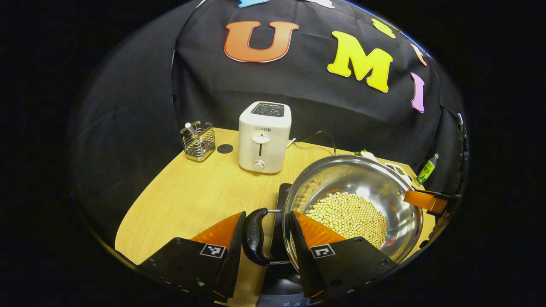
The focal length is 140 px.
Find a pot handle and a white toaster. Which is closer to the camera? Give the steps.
Pot handle: pixel (253, 229), depth ≈ 10.6 cm
White toaster: pixel (266, 117), depth ≈ 28.3 cm
Compare the depths: 10.6 < 28.3
Closer to the camera: pot handle
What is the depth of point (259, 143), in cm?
29.1
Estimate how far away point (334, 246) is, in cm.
6.3
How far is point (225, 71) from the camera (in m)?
0.438
